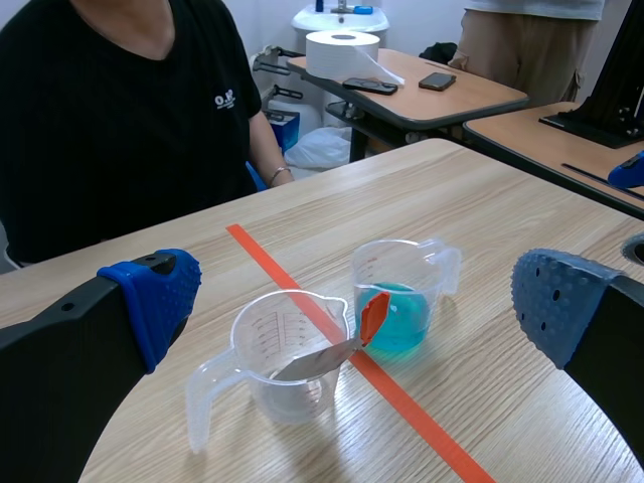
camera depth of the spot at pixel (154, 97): 57.6cm
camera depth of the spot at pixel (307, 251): 53.8cm
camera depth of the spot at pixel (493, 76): 131.2cm
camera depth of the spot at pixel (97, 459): 31.5cm
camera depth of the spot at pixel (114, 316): 8.2cm
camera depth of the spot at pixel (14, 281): 47.4cm
